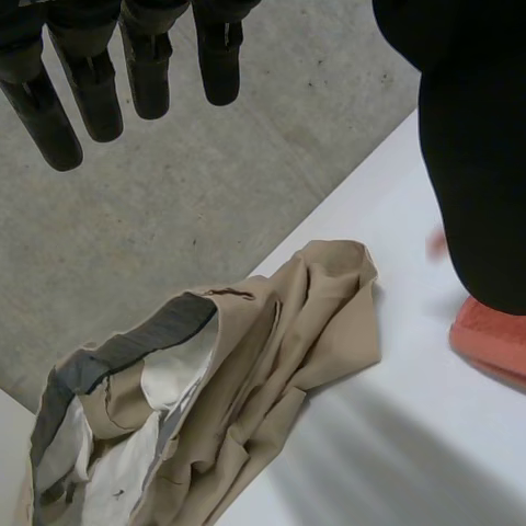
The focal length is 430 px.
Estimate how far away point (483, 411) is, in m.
0.239
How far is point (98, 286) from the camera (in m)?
0.654
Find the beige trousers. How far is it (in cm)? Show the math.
Location: (298, 341)
Endpoints: (156, 311), (249, 484)
Size in pixels = sqrt((249 - 156)^2 + (484 - 311)^2) = 196 px
True size ≈ 14.9 cm
Distance = focal length * true size / size in pixels = 430 * 14.9 / 196 = 32.7 cm
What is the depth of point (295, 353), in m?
0.342
